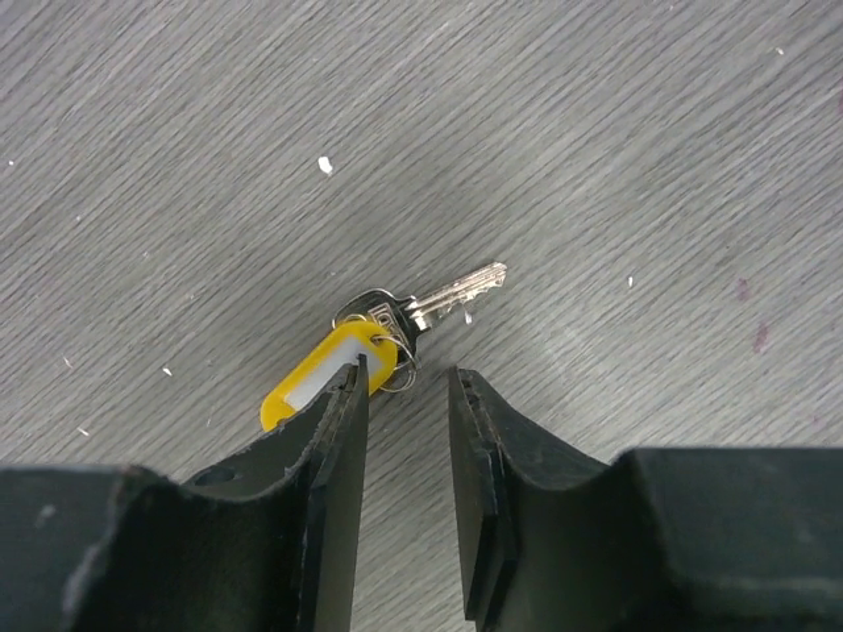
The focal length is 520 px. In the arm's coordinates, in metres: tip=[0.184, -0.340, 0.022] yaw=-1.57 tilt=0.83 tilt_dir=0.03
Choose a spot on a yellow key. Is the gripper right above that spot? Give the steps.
Yellow key: at (349, 341)
Going straight down, the gripper lands at: (412, 377)
Error right in the image ≈ -0.018 m
Error up in the image ≈ 0.012 m
Image right, in the arm's axes = (cos(yaw), sin(yaw)) = (cos(-1.57), sin(-1.57)) = (0.001, -1.000)
Image up, in the arm's axes = (-sin(yaw), cos(yaw)) = (1.000, 0.001)
Move = error right · image right + error up · image up = -0.018 · (0.001, -1.000) + 0.012 · (1.000, 0.001) = (0.012, 0.018) m
Target = tip + move = (0.184, -0.340) + (0.012, 0.018) = (0.196, -0.322) m
Distance to move = √(0.012² + 0.018²) = 0.022 m
Lined up (within 0.02 m)? 0.022 ≥ 0.02, so no
